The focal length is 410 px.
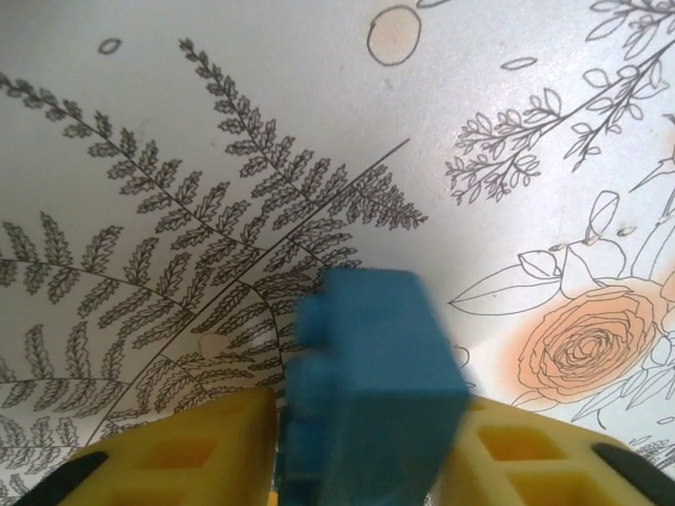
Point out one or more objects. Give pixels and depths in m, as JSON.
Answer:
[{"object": "small blue plastic brick", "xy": [374, 381], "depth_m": 0.059}]

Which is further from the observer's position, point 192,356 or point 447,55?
point 192,356

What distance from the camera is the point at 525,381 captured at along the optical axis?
0.356ft

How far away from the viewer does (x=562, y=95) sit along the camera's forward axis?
70 millimetres

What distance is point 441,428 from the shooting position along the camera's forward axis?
63 mm

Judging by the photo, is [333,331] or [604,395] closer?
[333,331]

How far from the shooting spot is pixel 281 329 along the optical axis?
88mm

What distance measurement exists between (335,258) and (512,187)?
0.04m

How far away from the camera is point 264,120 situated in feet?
0.21

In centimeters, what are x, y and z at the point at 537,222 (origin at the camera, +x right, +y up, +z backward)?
(4.0, 0.6, -8.3)

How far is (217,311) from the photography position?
83mm

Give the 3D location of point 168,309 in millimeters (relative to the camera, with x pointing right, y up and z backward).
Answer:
(-34, -11, -81)

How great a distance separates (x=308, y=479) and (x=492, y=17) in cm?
8.4

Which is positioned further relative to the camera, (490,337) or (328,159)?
(490,337)

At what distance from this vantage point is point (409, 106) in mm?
67

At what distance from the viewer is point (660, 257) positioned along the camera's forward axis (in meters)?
0.09

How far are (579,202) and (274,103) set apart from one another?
2.45 inches

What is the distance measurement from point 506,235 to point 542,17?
1.53 inches
